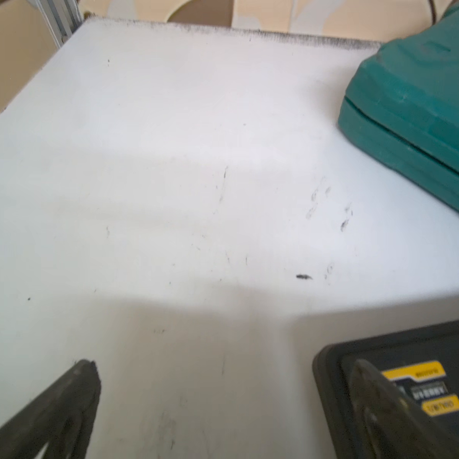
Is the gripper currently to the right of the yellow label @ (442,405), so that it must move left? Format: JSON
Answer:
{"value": false}
